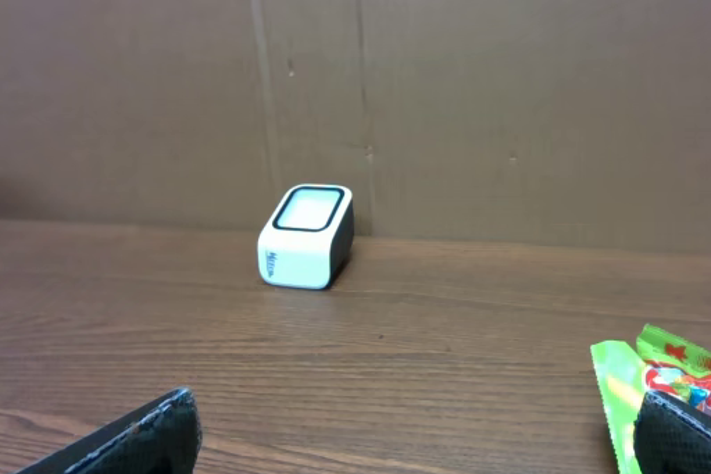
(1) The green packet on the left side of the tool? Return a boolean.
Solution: False
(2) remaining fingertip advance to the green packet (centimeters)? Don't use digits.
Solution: Eighteen centimetres.
